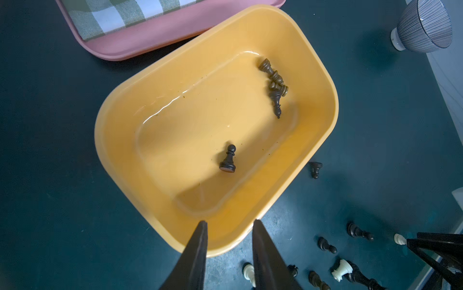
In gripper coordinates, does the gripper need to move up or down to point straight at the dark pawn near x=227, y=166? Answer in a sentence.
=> In the gripper frame, the vertical direction toward the dark pawn near x=227, y=166 is down.
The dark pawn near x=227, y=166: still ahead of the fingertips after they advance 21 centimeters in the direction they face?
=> no
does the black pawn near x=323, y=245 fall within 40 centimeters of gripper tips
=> yes
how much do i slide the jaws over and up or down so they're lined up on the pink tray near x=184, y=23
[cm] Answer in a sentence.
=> You'd go 5.9 centimeters to the left and 12.1 centimeters up.
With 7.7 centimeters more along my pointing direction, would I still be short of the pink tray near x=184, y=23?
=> yes
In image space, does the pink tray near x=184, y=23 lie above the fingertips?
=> Yes.
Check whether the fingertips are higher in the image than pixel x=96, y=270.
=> Yes.
